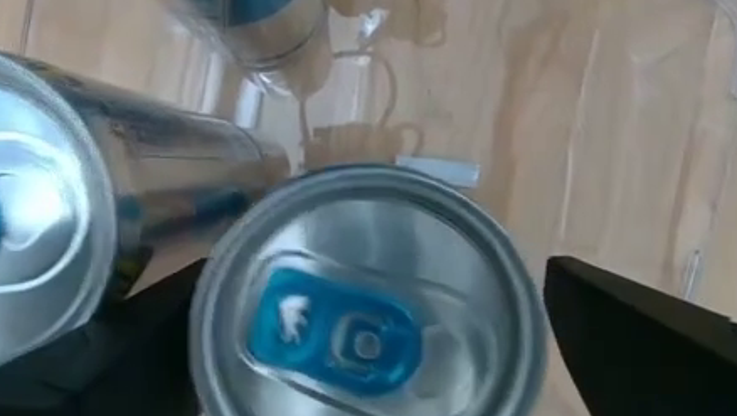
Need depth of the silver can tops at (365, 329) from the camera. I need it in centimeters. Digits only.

7.7

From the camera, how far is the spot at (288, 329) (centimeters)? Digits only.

7.6

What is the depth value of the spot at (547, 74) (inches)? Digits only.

8.6

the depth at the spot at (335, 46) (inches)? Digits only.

8.3

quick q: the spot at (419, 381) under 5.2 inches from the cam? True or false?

True

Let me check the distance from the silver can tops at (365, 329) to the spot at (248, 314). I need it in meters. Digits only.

0.017

